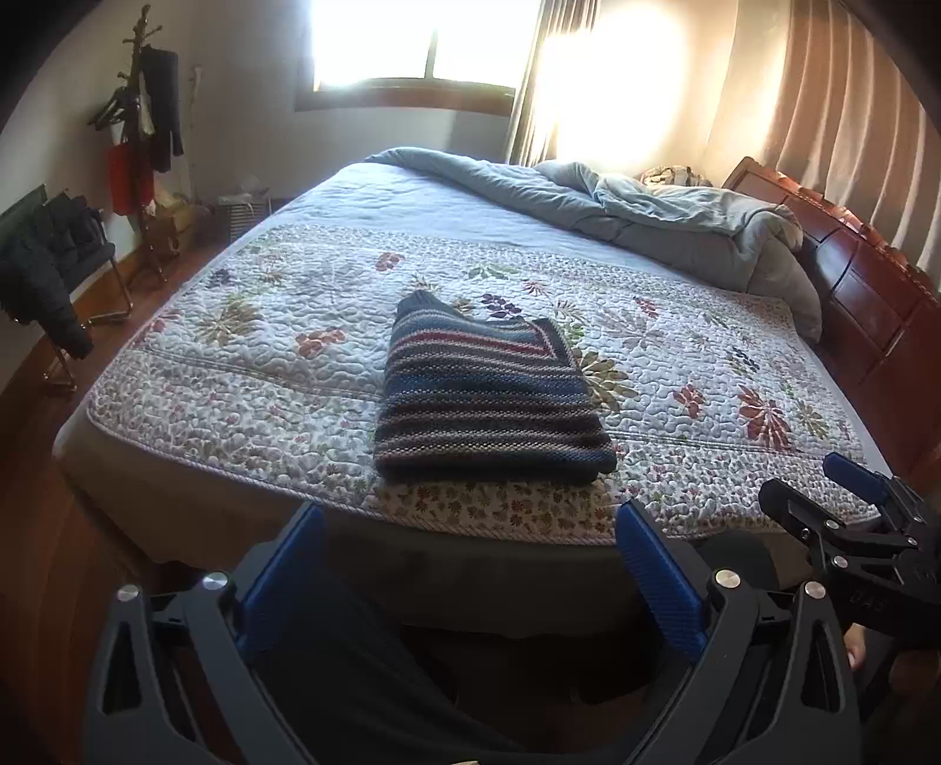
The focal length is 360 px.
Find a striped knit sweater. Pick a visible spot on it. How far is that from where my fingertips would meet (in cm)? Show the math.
Where the fingertips would meet: pixel (469, 494), depth ≈ 13.1 cm
Striped knit sweater: pixel (481, 399), depth ≈ 38.5 cm
Forward = object depth − fingertip depth = 38.5 − 13.1 = 25.4 cm
Right of the fingertips ≈ 1.3 cm
Down from the fingertips ≈ -3.6 cm
Total distance = √(forward² + right² + down²) = √(25.4² + 1.3² + (-3.6)²) = 25.7 cm
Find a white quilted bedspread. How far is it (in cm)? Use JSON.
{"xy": [256, 375], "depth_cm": 43.4}
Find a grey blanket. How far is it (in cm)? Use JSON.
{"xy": [704, 232], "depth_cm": 91.0}
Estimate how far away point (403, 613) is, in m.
0.449
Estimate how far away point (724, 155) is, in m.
1.378
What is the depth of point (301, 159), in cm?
175.5
